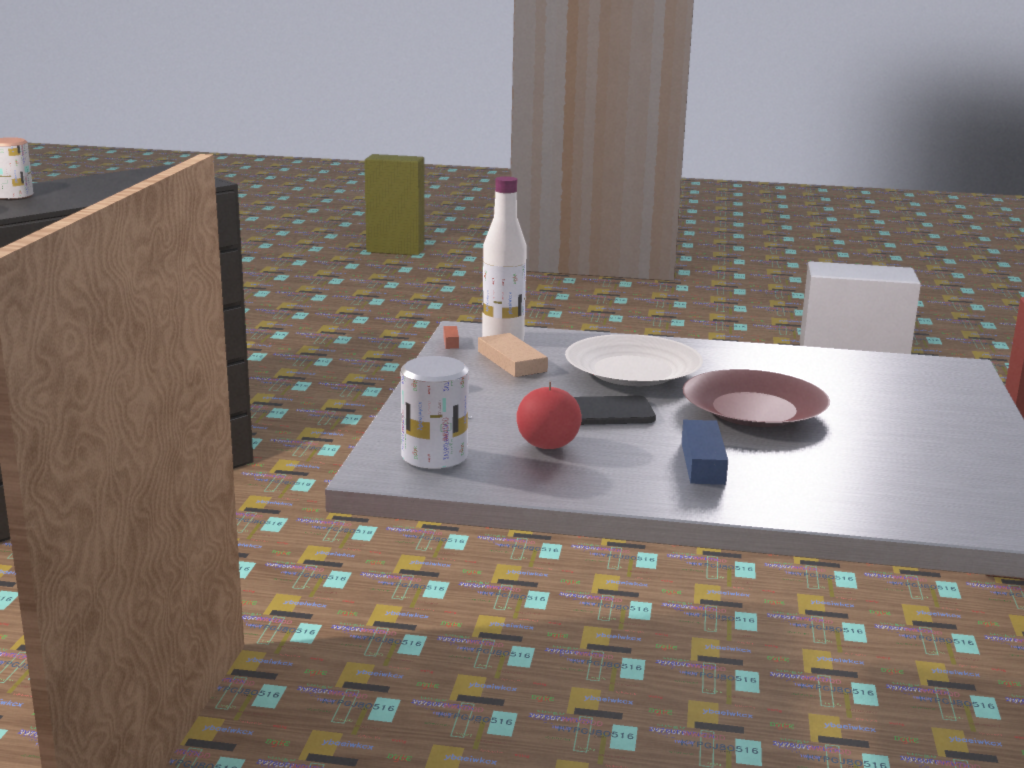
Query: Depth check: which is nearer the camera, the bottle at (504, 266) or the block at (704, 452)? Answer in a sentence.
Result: For the bottle at (504, 266) versus the block at (704, 452), closer to the camera is the block.
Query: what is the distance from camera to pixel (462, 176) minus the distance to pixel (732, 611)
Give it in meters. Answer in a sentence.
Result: The depth of pixel (462, 176) exceeds that of pixel (732, 611) by 3.53 m.
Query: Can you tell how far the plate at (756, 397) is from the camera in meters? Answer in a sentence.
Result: Measured from the camera, the plate at (756, 397) is 1.61 m away.
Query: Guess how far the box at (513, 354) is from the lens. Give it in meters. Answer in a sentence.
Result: From the lens, the box at (513, 354) is about 1.69 m away.
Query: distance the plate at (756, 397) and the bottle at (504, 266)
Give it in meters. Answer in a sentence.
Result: A string stretched from the plate at (756, 397) to the bottle at (504, 266) would measure 0.39 m.
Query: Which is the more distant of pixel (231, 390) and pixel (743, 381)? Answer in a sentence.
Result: Of the two, pixel (231, 390) and pixel (743, 381), the farther is pixel (231, 390).
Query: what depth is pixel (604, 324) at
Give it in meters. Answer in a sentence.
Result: Pixel (604, 324) is at a depth of 3.85 m.
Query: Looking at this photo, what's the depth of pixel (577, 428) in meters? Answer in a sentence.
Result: The distance from the camera to pixel (577, 428) is 1.44 m.
